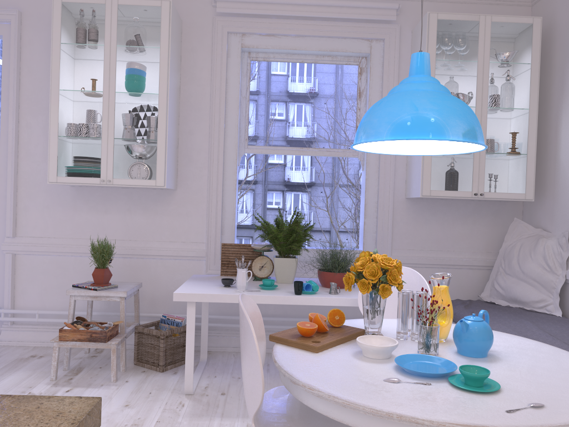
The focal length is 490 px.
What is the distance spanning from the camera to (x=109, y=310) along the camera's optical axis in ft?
12.6

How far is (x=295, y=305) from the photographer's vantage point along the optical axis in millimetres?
3883

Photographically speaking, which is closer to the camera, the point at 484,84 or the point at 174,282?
the point at 484,84

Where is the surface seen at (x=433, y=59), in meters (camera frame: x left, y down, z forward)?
(-1.05, -1.08, 3.48)

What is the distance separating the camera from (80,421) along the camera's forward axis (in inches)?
26.7

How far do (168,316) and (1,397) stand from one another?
2886 mm

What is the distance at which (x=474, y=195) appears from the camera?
3.50 metres

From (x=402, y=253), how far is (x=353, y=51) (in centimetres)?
164

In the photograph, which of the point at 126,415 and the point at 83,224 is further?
the point at 83,224

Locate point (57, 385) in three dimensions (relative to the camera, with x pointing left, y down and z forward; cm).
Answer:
(139, 105, 301)

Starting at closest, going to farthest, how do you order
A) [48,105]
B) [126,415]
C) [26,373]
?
[126,415] < [26,373] < [48,105]

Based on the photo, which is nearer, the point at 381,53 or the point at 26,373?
the point at 26,373

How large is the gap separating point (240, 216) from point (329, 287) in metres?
4.14

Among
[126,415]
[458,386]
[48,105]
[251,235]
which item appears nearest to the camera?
[458,386]

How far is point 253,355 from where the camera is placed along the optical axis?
1462 millimetres

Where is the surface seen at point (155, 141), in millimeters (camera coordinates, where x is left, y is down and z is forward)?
(901, -502, 3439)

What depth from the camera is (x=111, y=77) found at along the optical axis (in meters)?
3.42

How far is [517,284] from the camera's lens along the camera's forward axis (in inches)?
137

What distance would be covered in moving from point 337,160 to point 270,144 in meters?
3.34

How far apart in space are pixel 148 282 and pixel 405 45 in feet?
9.00

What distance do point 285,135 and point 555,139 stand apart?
199 cm

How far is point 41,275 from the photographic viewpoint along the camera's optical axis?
3.83m

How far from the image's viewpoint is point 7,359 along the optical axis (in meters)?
3.44
